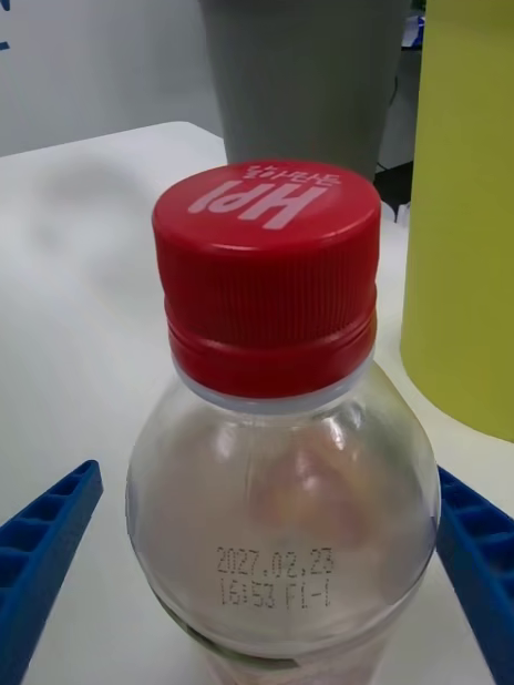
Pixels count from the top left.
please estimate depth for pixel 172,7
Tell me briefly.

Roughly 1661 millimeters from the viewpoint.

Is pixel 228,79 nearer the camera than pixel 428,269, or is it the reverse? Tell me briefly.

Pixel 428,269.

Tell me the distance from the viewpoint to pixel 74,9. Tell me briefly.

Around 1520 millimeters.

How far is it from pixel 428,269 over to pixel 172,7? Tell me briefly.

It comes to 1930 millimeters.

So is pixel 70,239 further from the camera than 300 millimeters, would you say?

Yes.

